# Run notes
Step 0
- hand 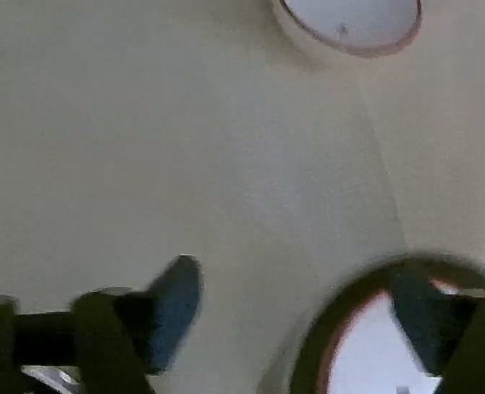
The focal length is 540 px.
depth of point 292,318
25.6 cm

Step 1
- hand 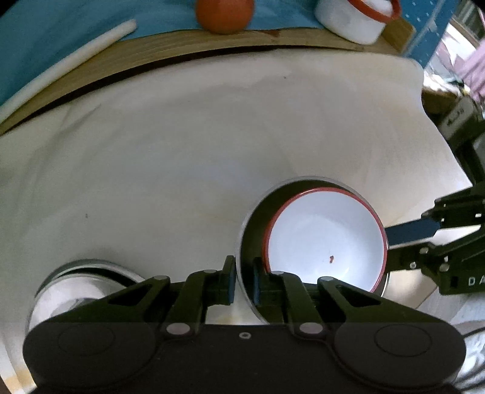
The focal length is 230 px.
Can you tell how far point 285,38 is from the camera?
25.1 cm

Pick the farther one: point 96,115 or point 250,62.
Point 250,62

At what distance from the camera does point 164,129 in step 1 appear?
24.9 cm

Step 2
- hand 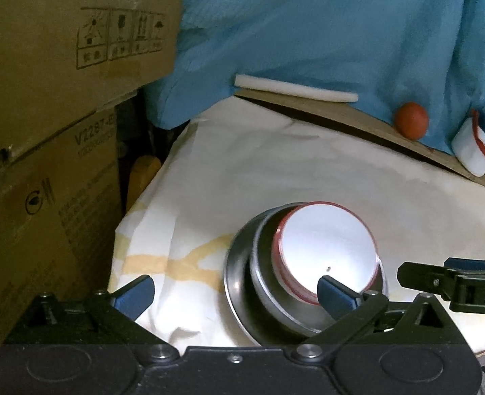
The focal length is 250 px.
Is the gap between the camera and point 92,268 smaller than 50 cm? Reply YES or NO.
YES

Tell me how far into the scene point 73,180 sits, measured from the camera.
15.8 cm

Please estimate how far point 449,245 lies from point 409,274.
31.8 cm

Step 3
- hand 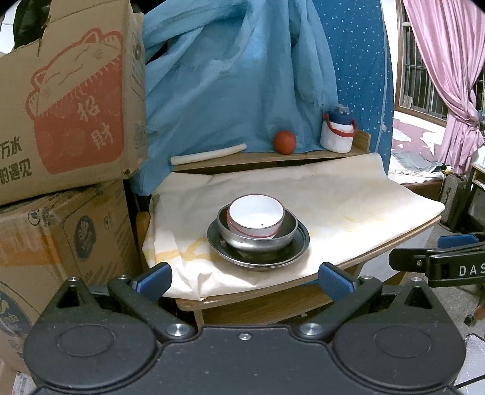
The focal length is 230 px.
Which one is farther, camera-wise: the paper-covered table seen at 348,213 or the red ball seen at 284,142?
The red ball

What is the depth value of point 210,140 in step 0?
27.6 cm

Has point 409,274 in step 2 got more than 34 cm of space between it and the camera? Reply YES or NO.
NO

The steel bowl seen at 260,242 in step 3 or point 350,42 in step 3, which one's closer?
The steel bowl seen at 260,242 in step 3

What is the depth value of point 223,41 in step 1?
23.5 cm

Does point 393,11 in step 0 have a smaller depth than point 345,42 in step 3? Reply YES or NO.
YES

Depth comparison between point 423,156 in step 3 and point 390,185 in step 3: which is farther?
Point 423,156 in step 3

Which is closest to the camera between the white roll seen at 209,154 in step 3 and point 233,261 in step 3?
Point 233,261 in step 3

